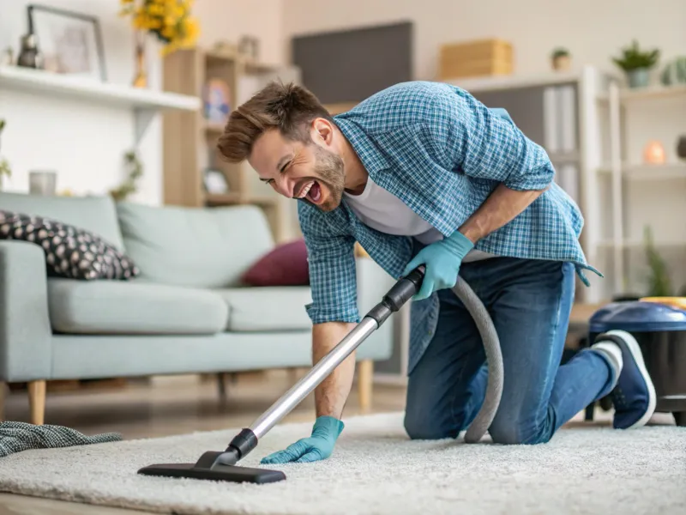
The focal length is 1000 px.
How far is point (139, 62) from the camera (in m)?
4.85
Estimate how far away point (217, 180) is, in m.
5.77
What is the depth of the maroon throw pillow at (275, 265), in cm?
383.4
